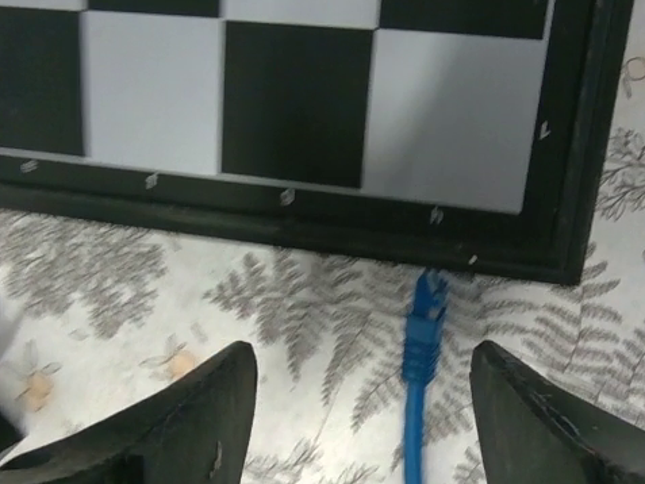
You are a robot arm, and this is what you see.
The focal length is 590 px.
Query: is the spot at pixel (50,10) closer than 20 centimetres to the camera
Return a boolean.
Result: True
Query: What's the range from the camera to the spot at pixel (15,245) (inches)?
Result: 8.3
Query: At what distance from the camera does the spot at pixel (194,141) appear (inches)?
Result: 5.7
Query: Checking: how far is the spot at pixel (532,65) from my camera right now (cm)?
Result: 12.0
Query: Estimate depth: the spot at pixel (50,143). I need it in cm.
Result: 15.5
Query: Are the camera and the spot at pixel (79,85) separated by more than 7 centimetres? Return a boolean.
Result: True
